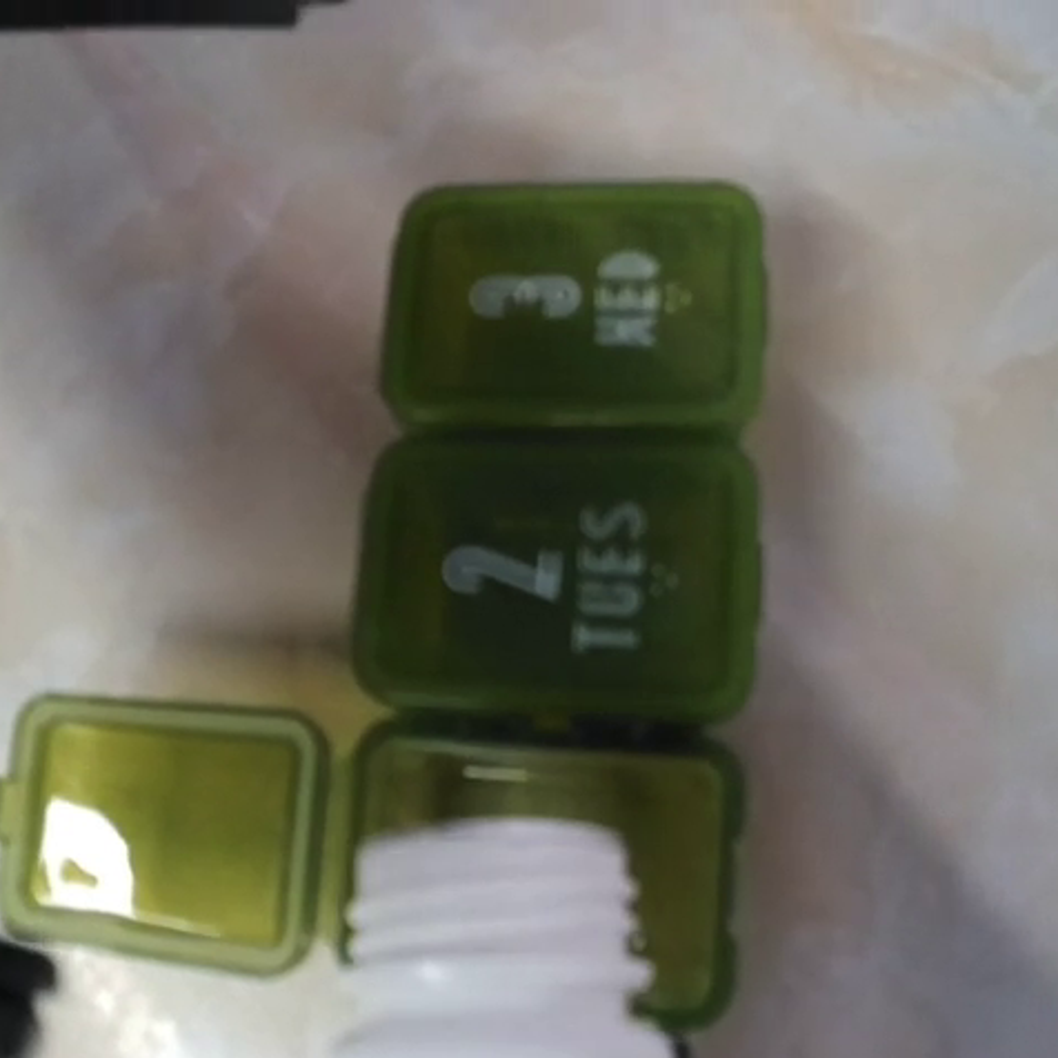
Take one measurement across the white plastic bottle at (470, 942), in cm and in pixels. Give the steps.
Physical size ~ 2.2 cm
Opposite edges: (352, 942), (630, 942)
Size in pixels = 630 - 352 = 278 px
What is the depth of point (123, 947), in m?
0.118
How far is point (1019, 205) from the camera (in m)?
0.136
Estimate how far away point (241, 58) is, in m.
0.168
